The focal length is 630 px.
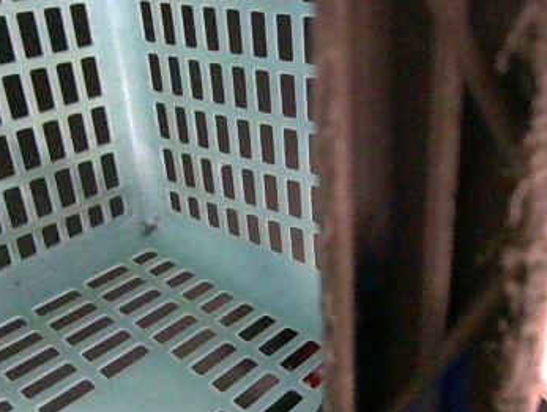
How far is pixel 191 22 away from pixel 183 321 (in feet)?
0.485

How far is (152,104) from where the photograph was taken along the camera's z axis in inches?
13.45

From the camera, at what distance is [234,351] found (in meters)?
0.311

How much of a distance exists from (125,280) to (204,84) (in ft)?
0.397

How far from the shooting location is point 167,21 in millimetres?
309

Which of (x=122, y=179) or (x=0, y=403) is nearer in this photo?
(x=0, y=403)

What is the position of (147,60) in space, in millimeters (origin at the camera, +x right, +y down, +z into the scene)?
(-63, -74, 331)

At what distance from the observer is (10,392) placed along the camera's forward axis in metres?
0.293

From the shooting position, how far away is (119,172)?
360 millimetres

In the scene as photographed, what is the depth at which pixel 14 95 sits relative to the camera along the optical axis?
1.010ft

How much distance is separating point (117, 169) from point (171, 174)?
0.030 m

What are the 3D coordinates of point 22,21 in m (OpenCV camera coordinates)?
(-0.113, -0.084, 0.301)

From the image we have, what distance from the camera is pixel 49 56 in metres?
0.315

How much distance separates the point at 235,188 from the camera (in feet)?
1.061

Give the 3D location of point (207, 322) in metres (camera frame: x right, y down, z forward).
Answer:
(-0.033, 0.060, 0.330)

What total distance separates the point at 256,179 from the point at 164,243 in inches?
3.88

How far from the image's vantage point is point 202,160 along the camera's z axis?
332mm

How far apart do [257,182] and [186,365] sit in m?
0.092

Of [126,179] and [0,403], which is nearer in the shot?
[0,403]
